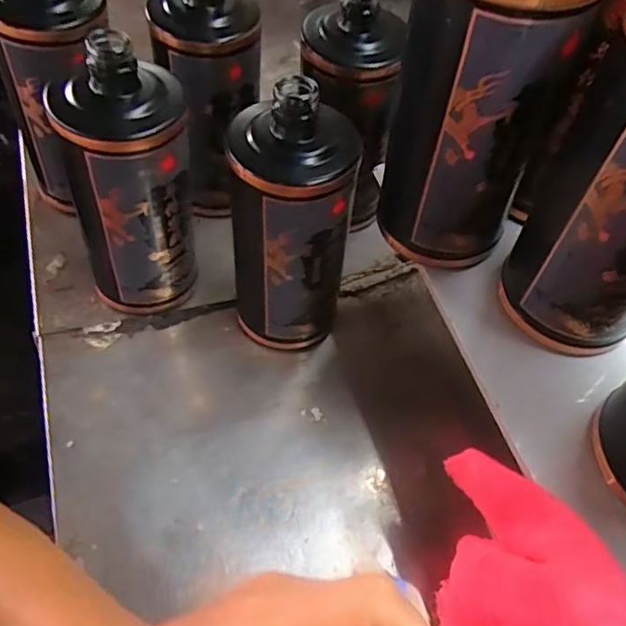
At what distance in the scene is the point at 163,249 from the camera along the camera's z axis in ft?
1.334

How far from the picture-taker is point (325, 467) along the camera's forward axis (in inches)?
15.53

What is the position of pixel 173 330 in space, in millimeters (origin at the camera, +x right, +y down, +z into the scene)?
(-108, 14, 454)

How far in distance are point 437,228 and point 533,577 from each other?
184 mm

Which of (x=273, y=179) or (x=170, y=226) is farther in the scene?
(x=170, y=226)

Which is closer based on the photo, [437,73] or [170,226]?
[437,73]

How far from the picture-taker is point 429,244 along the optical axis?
0.337 m

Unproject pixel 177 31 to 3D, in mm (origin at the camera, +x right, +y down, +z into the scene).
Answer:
(-92, -192, 403)

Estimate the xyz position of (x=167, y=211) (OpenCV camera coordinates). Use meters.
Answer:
(-0.094, -0.066, 0.381)

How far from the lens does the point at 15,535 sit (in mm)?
276

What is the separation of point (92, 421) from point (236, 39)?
0.280 m

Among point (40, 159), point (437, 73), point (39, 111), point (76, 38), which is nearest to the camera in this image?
point (437, 73)

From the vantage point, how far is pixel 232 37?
1.312 ft

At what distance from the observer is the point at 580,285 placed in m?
0.276

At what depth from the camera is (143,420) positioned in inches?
15.84

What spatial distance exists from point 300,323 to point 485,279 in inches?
5.50

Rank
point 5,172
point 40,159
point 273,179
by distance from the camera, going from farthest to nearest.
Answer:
point 5,172
point 40,159
point 273,179

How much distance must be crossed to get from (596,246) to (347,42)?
24.0cm

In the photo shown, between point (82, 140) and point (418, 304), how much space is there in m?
0.283

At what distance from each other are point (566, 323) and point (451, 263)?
79 millimetres

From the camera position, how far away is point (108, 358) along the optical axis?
1.412 feet

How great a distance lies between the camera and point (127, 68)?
33.1 centimetres

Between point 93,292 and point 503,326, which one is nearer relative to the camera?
point 503,326
